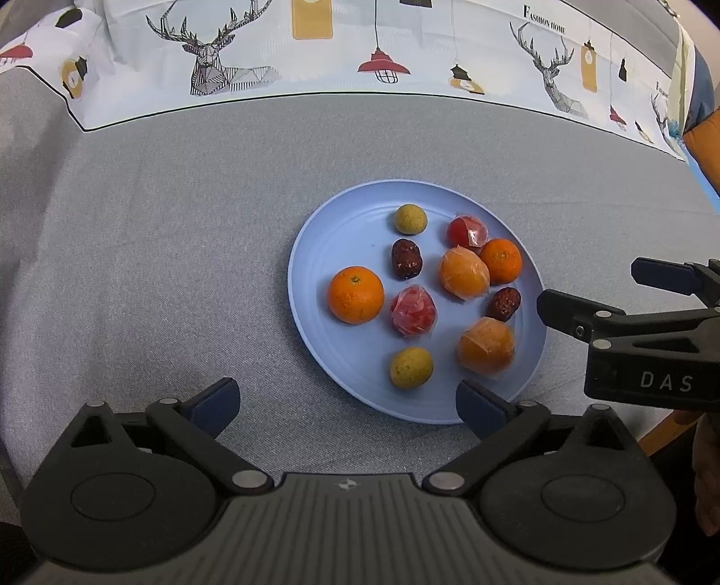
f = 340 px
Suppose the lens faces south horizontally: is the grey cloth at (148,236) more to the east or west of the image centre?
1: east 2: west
1: east
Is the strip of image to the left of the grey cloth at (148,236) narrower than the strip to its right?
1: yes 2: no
1: yes
